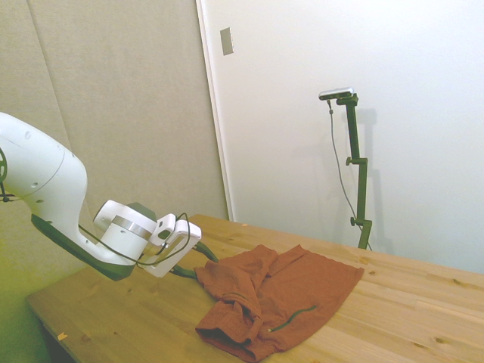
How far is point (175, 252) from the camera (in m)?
0.831
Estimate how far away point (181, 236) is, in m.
0.808
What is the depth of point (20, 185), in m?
0.469
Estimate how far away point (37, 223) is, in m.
0.524
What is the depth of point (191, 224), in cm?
81.9
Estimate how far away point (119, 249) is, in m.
0.651
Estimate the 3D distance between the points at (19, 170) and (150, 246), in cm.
38.8
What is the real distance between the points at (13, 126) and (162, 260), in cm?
50.9
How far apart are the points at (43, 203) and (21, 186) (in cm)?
4.5
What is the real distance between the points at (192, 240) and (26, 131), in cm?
46.9
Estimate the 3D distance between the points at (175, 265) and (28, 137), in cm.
53.4
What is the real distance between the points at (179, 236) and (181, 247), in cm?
3.8
